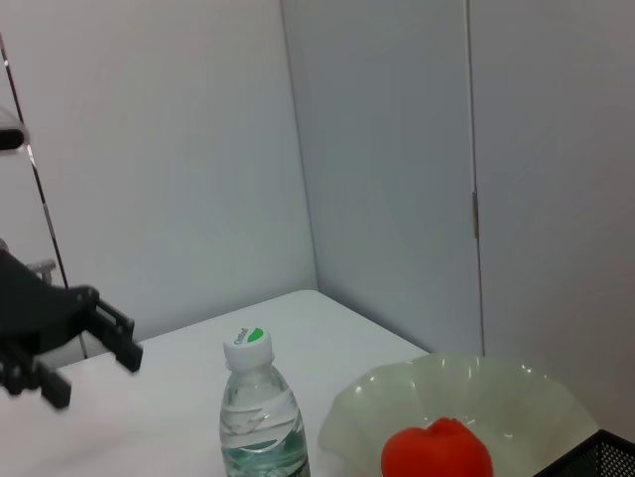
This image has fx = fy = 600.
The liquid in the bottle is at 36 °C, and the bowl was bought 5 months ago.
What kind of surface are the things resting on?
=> They are on a white tabletop with a rounded corner.
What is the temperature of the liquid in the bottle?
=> The liquid in the bottle is at 36 °C.
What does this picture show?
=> A clear plastic bottle with a white cap stands on a white table beside a pale, wavy-edged bowl holding a red-orange object, with dark gripper parts at the left edge.
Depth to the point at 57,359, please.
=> 32.0 in
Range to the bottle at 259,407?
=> 15.9 in
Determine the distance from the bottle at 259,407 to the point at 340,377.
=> 11.4 in
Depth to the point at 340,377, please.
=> 27.0 in
